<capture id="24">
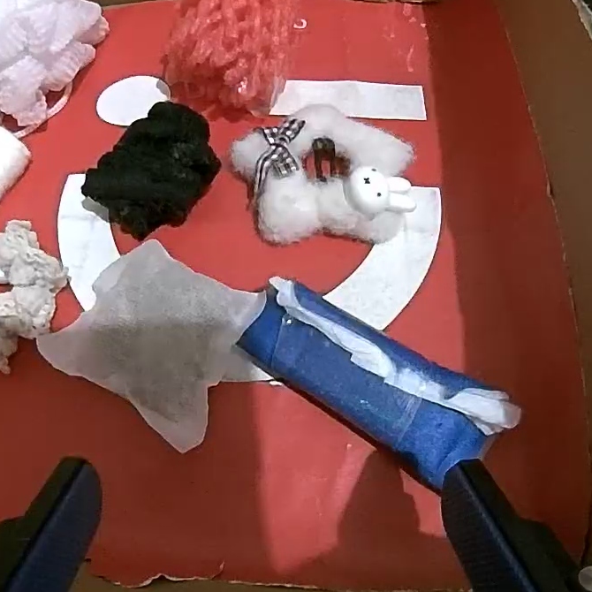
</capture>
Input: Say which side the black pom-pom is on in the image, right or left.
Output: left
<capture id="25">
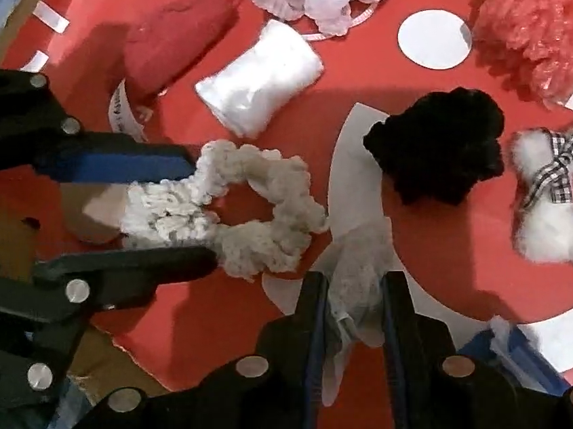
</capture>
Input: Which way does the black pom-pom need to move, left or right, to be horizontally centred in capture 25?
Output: left
